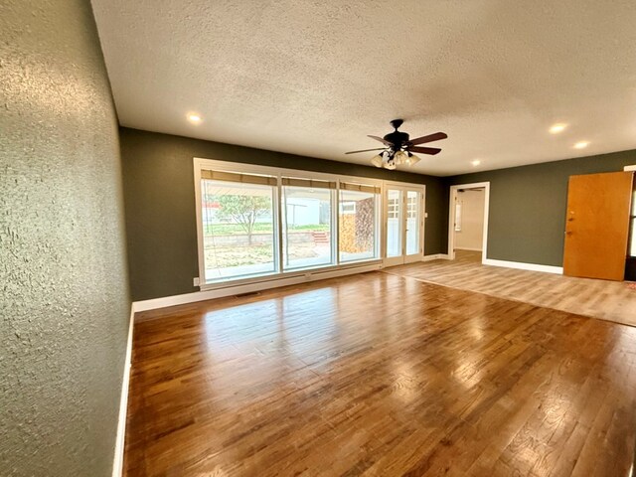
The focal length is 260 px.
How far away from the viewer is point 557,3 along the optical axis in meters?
1.46

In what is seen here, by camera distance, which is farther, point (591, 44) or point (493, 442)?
point (591, 44)

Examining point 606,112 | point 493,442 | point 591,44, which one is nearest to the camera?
point 493,442

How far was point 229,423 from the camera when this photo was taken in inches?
63.9

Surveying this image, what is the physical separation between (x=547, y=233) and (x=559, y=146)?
2.15 metres

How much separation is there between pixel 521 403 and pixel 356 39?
8.75 feet

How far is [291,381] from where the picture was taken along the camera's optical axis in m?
2.03

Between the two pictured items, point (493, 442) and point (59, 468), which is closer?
point (59, 468)

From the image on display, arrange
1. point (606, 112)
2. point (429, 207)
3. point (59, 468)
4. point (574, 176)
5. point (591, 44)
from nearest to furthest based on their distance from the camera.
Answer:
point (59, 468) < point (591, 44) < point (606, 112) < point (574, 176) < point (429, 207)

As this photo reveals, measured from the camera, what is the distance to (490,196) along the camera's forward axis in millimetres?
6574

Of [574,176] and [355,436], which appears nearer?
[355,436]

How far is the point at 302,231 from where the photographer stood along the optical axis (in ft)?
16.6

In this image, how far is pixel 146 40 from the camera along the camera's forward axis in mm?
1750

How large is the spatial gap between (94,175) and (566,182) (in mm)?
7462

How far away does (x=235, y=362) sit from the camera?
7.58ft

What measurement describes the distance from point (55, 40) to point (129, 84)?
191cm

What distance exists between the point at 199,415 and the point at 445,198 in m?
7.81

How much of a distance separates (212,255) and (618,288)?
679 centimetres

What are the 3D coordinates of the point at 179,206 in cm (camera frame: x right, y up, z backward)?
(-200, 47, -379)

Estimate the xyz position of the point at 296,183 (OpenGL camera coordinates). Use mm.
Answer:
(-397, 1024, -4879)

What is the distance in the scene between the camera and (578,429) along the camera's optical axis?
61.2 inches

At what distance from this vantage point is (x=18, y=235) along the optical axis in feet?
1.59

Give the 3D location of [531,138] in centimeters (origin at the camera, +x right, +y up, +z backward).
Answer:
(315, 148, -388)
